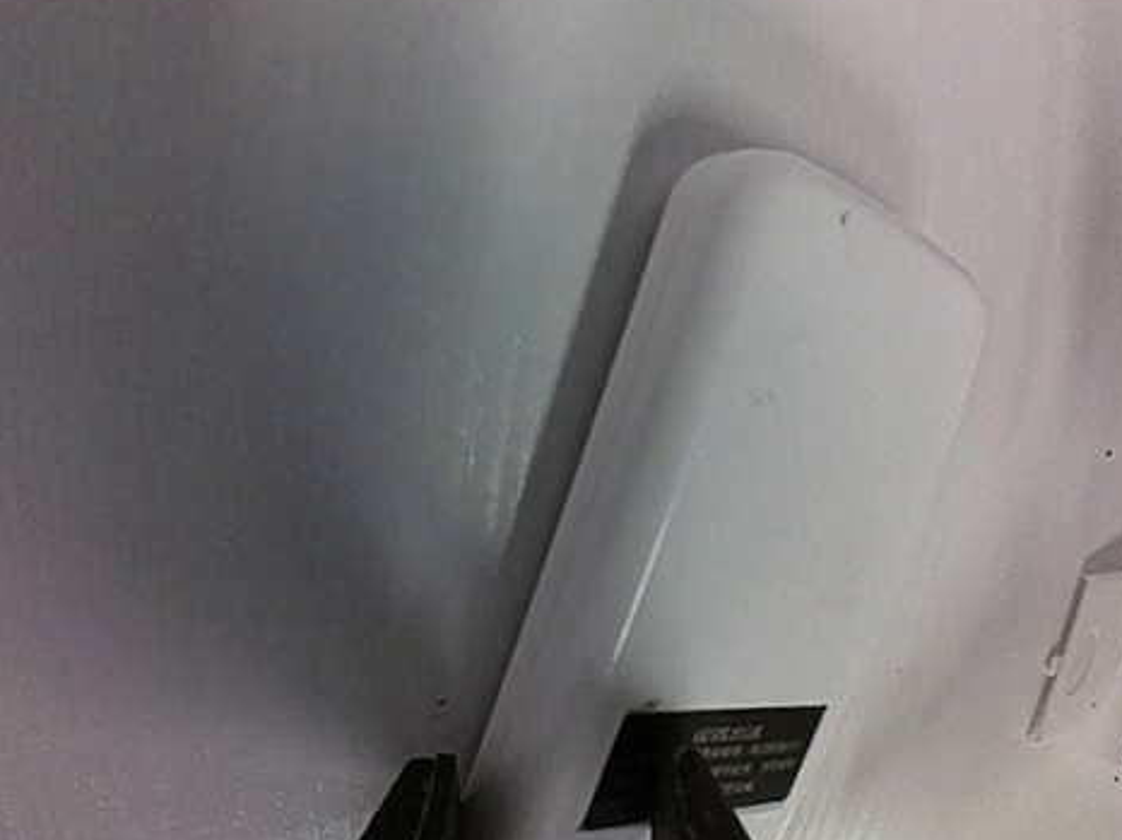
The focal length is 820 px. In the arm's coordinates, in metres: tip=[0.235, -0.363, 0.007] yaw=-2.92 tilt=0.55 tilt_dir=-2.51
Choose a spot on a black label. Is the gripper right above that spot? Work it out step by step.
Black label: pixel (754, 749)
Spot straight below the gripper: (551, 796)
Offset right in the picture: about 0.027 m
Offset up in the picture: about 0.001 m
Picture right, in the arm's axes = (cos(yaw), sin(yaw)) = (cos(-2.92), sin(-2.92)) = (-0.976, -0.220)
Picture up, in the arm's axes = (-sin(yaw), cos(yaw)) = (0.220, -0.976)
Move = offset right * picture right + offset up * picture up = 0.027 * (-0.976, -0.220) + 0.001 * (0.220, -0.976) = (-0.026, -0.007) m
Goal = tip + move = (0.235, -0.363) + (-0.026, -0.007) = (0.209, -0.370) m
Length of the move = sqrt((-0.026)^2 + (-0.007)^2) = 0.027 m
Lined up (within 0.02 m)? 0.027 >= 0.02, so no
